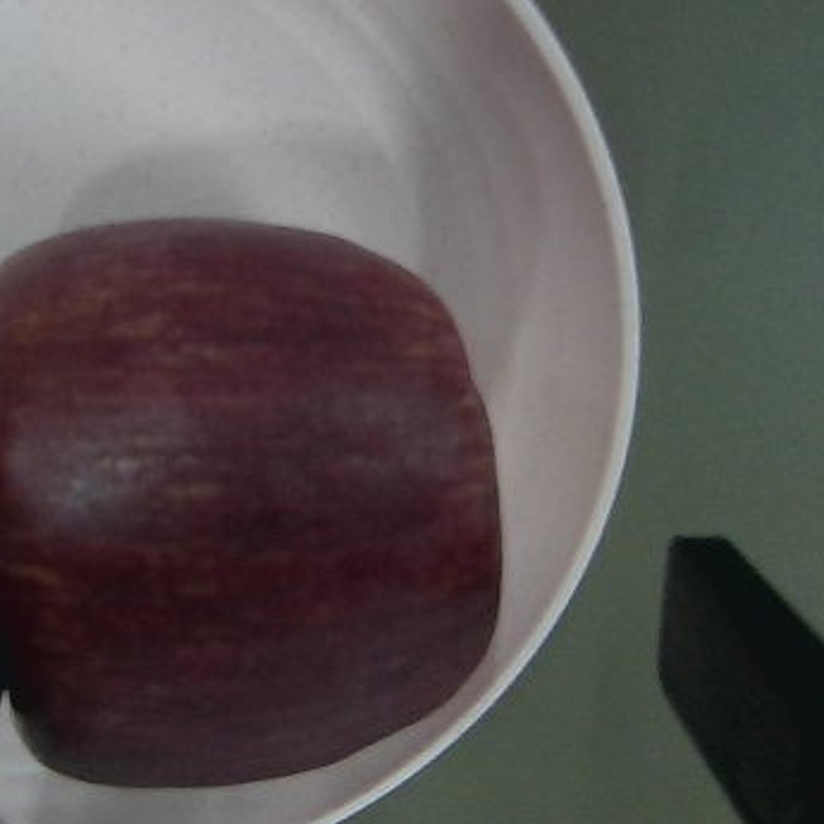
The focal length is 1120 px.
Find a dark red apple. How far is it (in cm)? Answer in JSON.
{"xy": [242, 507], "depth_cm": 12.3}
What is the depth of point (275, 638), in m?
0.125
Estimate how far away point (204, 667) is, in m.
0.125
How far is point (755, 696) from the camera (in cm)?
11.7
